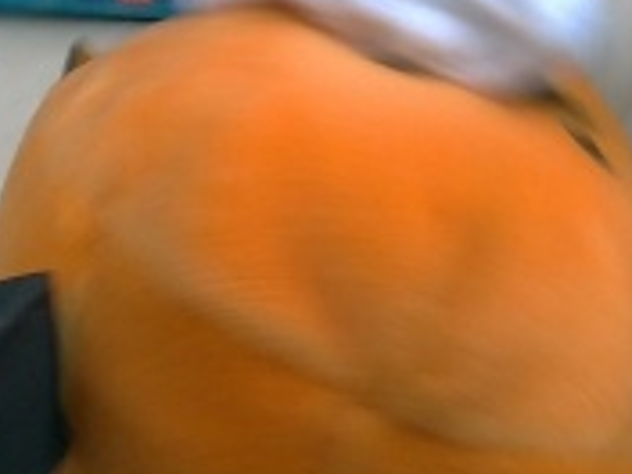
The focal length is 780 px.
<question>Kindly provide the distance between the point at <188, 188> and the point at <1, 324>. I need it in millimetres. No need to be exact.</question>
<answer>about 22 mm</answer>
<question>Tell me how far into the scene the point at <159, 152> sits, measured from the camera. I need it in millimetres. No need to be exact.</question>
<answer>about 82 mm</answer>
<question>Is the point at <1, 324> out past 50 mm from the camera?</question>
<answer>yes</answer>
